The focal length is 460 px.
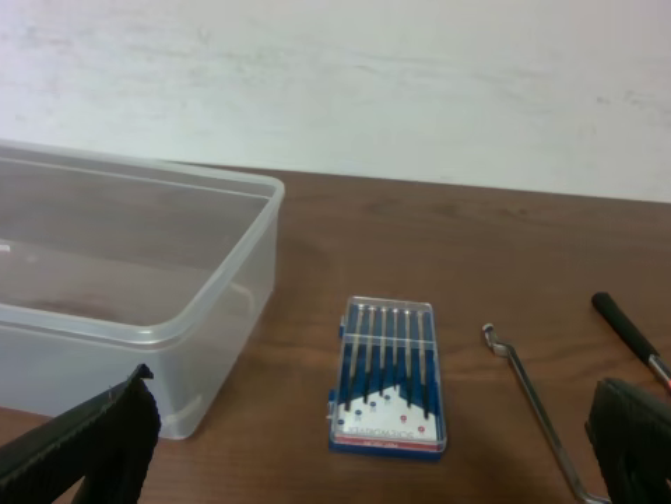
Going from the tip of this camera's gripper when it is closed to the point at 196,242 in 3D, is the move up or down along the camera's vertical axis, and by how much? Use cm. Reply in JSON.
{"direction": "up", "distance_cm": 4.2}

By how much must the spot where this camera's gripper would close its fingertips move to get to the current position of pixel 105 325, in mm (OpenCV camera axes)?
(-121, 2, 139)

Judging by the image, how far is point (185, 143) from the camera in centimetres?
59.7

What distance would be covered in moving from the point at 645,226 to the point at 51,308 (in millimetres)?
639

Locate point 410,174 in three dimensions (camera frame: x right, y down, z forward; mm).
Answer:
(100, -102, 593)

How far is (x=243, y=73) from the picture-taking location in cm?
54.1

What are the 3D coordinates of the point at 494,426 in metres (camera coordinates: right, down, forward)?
(0.105, 0.115, 0.292)

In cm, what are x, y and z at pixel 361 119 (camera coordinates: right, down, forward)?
(3.3, -16.3, 55.8)

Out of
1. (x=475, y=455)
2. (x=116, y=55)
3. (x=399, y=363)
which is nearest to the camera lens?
(x=475, y=455)

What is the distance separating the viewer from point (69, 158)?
0.390m

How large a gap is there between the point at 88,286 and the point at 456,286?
0.323m

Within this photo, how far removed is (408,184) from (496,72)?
174 millimetres

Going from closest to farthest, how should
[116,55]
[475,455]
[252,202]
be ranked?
1. [475,455]
2. [252,202]
3. [116,55]

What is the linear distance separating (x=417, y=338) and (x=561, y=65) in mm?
386

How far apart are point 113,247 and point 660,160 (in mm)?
653

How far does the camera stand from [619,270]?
1.487ft

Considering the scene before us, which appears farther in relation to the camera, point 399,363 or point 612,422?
point 399,363

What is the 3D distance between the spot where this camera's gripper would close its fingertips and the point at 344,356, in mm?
239

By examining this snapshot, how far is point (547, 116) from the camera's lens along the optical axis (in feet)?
1.774

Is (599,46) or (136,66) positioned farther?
(136,66)

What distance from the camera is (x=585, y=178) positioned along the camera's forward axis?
0.582 meters

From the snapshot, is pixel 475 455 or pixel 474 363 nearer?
pixel 475 455

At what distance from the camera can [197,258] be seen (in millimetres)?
415

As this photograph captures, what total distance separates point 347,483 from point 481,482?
0.079 m

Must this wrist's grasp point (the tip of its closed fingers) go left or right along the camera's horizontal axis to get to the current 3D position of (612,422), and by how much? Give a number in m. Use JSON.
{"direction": "right", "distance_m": 0.045}

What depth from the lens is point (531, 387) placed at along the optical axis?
318 mm

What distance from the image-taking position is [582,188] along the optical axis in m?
0.590
